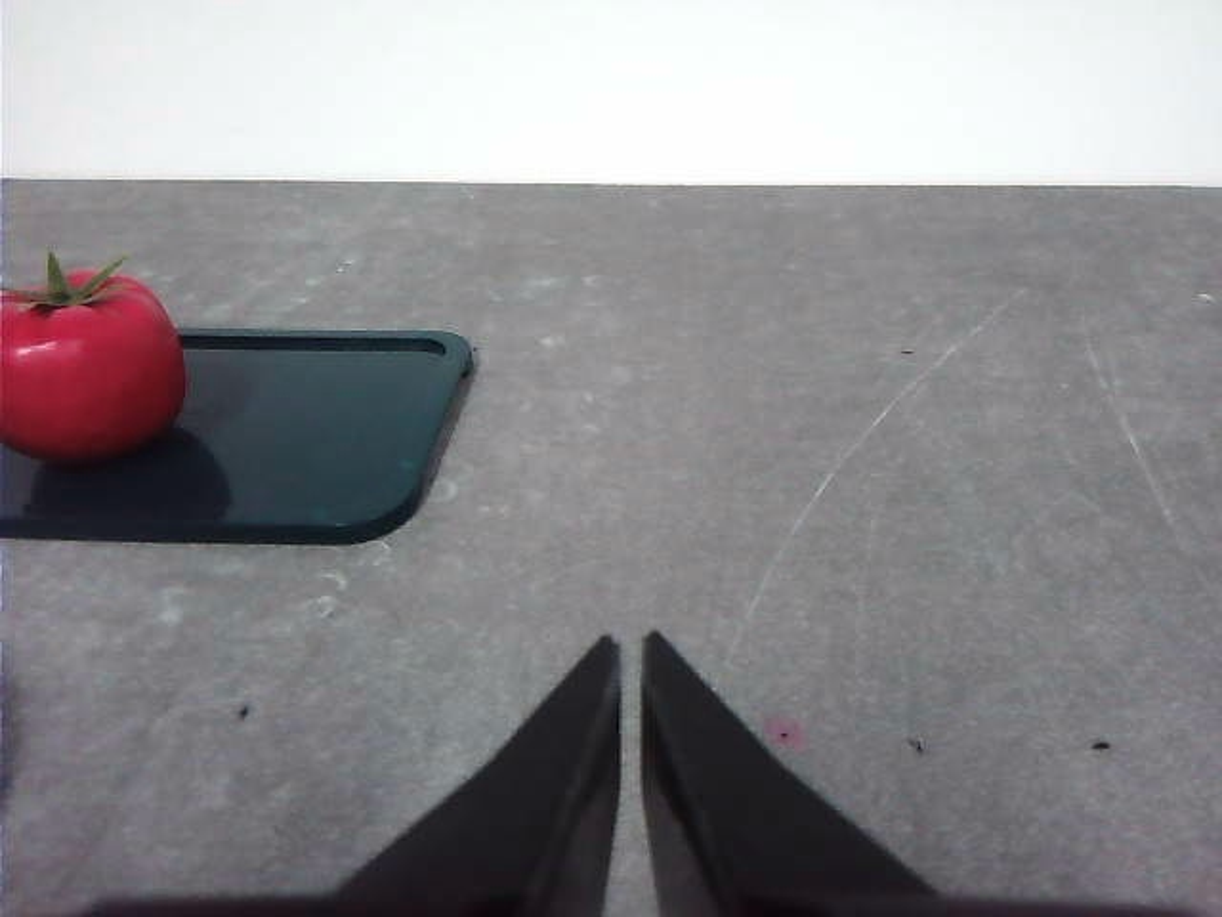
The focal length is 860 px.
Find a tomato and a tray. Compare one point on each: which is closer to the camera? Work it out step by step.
Tomato: at (90, 352), depth ~ 32.3 cm
Tray: at (308, 438), depth ~ 37.0 cm
Compare the depths: 32.3 < 37.0
Closer to the camera: tomato
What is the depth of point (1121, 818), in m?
0.227
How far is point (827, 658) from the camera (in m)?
0.273
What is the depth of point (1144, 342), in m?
0.454
